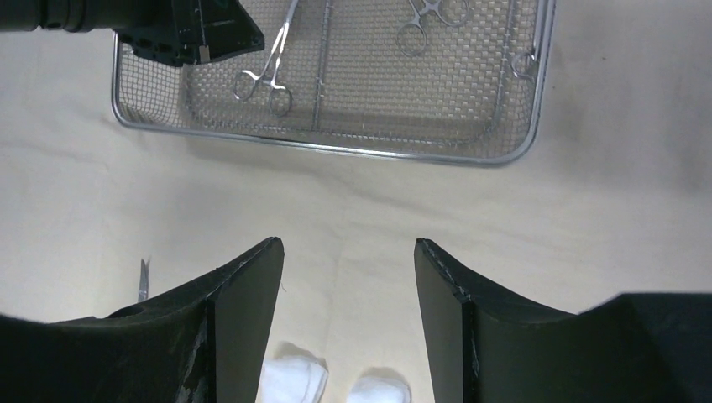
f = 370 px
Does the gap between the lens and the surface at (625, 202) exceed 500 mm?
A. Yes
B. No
B

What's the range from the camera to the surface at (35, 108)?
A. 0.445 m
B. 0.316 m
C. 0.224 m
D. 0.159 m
A

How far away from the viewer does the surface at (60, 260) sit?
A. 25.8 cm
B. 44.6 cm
B

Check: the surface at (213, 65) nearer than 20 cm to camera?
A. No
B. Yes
A

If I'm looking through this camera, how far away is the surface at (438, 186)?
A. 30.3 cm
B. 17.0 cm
A

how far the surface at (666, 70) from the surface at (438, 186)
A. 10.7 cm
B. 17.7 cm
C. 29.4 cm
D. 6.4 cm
B

